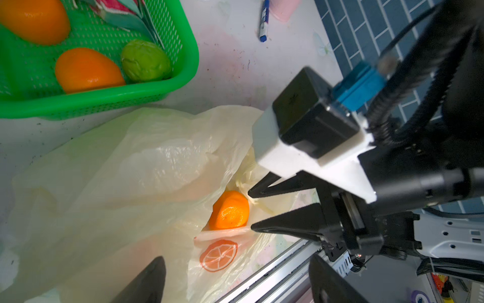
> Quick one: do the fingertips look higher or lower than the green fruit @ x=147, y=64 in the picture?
Lower
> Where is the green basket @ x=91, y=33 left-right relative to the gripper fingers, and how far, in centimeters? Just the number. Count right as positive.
-23.8
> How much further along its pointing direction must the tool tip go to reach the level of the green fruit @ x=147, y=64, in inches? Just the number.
8.9
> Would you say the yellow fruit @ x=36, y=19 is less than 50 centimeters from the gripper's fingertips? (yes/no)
Yes
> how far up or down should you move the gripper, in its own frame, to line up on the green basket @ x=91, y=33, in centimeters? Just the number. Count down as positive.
-14.6
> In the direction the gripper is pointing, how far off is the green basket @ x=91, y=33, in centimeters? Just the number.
29.0
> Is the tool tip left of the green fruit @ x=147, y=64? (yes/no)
No
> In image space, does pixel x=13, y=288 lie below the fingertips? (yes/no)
Yes
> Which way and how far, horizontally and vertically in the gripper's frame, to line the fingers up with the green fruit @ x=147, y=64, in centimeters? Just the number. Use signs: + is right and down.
-12.8, -9.9
